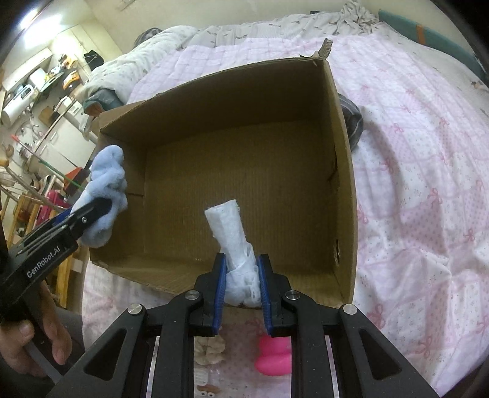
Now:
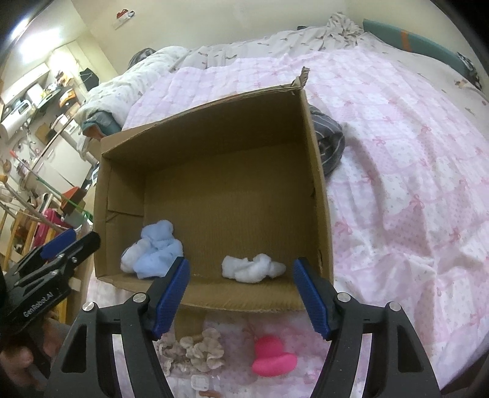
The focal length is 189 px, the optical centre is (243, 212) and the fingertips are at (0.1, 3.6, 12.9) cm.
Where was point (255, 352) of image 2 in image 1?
[259, 346]
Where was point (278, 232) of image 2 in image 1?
[288, 216]
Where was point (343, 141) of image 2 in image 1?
[361, 124]
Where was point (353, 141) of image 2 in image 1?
[370, 125]
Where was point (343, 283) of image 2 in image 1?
[358, 278]
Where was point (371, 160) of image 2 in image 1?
[390, 147]
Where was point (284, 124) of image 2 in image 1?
[300, 98]
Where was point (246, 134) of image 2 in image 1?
[258, 108]
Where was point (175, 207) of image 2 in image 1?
[177, 186]
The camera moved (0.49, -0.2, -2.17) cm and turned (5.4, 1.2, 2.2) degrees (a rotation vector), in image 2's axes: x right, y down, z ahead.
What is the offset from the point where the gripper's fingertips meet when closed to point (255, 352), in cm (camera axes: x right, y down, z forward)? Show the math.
Match in image 1: (259, 346)
Lens distortion: too large to triangulate
Estimated depth ~ 15.3 cm
Right of the camera ~ 1.3 cm
Down from the camera ~ 14.2 cm
Offset = (right, down, depth) - fingertips = (1.3, 14.2, 15.3) - (0.1, 3.6, 12.9) = (1.2, 10.6, 2.4) cm
If I closed now, would that point be between the fingertips? no
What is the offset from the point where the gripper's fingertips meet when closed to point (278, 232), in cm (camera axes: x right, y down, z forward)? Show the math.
Match in image 1: (288, 216)
Lens distortion: small
With the camera's turn undone = (288, 216) rotated by (-5.4, -1.2, -2.2) degrees = (285, 232)
Parallax in x = 285 - 278 = 7 px, too small to triangulate
Estimated depth ~ 22.2 cm
Right of the camera = (x - centre x) * depth / focal length = (278 - 243) * 22.2 / 189 = 4.1 cm
Down from the camera = (y - centre y) * depth / focal length = (232 - 212) * 22.2 / 189 = 2.3 cm
Offset = (right, down, depth) - fingertips = (4.1, 2.3, 22.2) - (0.1, 3.6, 12.9) = (4.0, -1.3, 9.3) cm
If I closed now, would that point be between the fingertips? no
